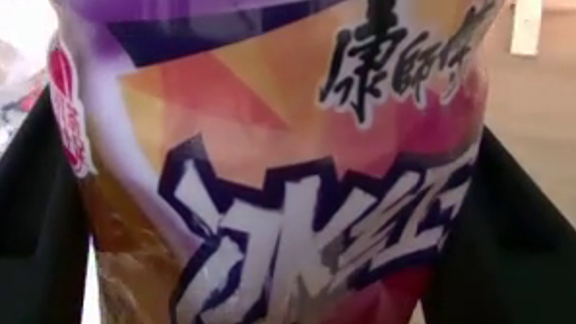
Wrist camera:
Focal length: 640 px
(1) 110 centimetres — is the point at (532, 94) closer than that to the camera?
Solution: yes
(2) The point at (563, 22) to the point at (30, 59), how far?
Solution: 44.7 centimetres
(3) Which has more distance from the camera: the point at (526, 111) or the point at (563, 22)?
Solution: the point at (563, 22)
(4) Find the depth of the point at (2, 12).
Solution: 50.4 centimetres
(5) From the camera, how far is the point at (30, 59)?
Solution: 52.2 centimetres
